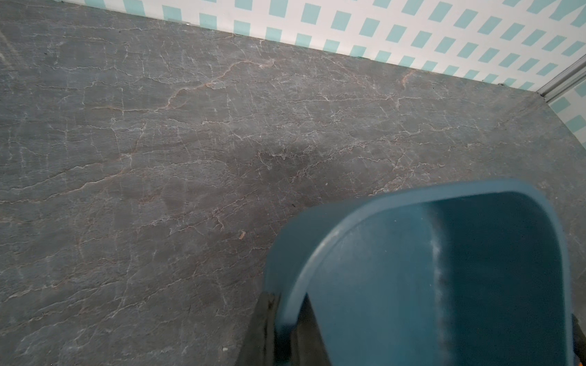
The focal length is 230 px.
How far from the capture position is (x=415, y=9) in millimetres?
433

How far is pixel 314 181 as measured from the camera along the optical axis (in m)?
0.296

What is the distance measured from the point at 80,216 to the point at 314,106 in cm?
31.4

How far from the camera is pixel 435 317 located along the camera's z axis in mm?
185

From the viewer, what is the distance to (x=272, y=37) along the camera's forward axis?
0.441 metres

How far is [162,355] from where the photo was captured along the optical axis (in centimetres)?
17.8

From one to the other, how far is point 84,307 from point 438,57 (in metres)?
0.689

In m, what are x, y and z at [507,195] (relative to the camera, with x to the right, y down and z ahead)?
(0.113, 0.006, 0.129)

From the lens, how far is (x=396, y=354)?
0.172 meters

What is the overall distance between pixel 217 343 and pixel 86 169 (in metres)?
0.205

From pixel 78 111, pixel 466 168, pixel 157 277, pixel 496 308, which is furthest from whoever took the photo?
pixel 466 168

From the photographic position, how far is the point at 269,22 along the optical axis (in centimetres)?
41.9

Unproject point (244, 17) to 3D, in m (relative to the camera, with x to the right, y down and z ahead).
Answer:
(-0.089, -0.281, 0.407)

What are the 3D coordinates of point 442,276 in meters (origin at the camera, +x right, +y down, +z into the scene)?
(0.112, 0.066, 0.184)

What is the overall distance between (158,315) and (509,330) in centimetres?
25.1

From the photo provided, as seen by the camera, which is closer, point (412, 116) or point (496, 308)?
point (496, 308)

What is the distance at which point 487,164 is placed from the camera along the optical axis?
41.1 centimetres

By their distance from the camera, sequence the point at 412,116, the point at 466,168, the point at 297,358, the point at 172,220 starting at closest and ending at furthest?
the point at 297,358 < the point at 172,220 < the point at 466,168 < the point at 412,116

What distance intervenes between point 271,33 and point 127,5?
249 mm

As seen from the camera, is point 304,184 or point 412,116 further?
point 412,116

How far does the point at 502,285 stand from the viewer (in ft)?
0.512

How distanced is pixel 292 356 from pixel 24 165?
11.99 inches

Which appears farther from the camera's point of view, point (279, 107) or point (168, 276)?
point (279, 107)
